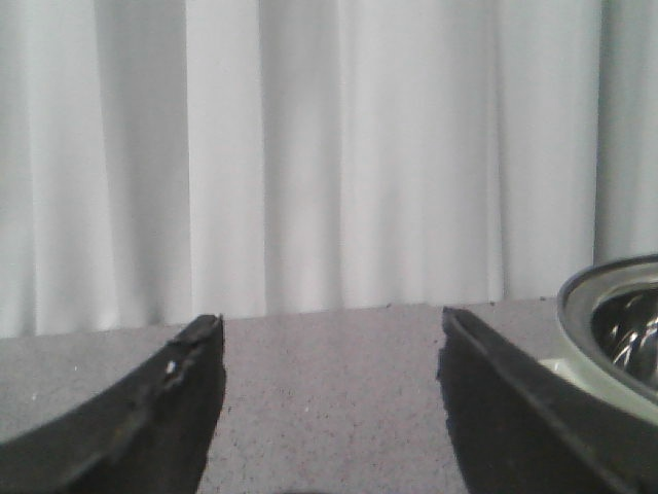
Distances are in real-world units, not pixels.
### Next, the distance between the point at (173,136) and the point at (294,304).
around 24.6 cm

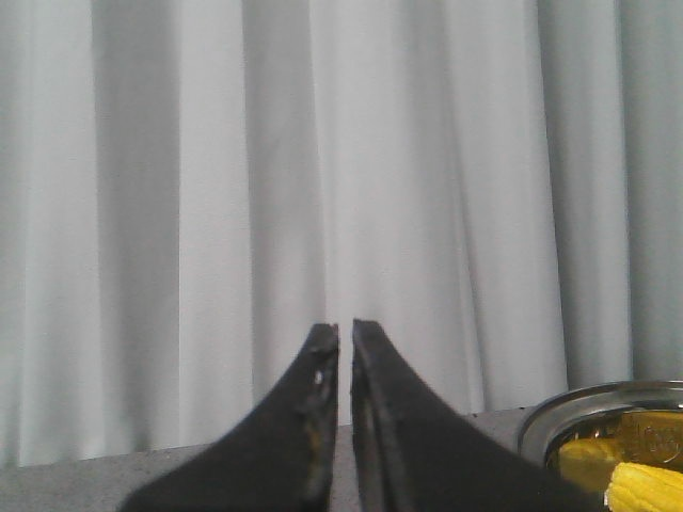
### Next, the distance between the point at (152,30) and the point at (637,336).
around 74.6 cm

